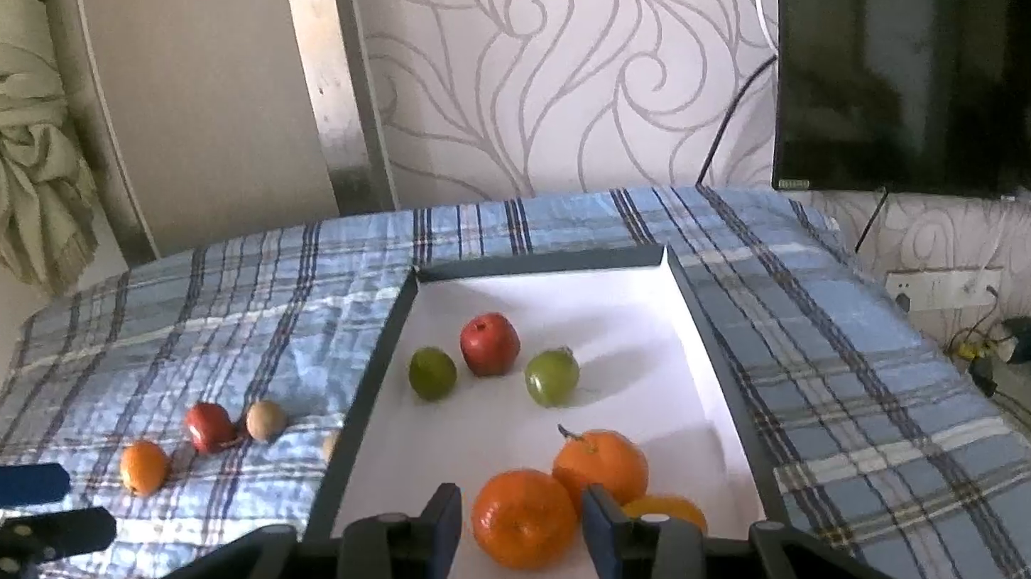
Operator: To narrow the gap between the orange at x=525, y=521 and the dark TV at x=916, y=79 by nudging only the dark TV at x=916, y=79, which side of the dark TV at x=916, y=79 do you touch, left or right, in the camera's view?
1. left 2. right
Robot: 2.
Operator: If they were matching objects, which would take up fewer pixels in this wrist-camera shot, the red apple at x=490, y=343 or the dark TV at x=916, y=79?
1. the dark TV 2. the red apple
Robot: 1.
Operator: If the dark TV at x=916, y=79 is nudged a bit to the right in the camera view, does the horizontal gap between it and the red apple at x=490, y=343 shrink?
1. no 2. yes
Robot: 1.
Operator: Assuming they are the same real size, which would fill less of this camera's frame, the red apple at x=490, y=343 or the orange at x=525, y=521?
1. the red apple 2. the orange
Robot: 1.
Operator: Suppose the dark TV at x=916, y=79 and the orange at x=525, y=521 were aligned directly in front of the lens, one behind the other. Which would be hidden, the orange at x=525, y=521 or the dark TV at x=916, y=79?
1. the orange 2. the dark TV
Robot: 2.
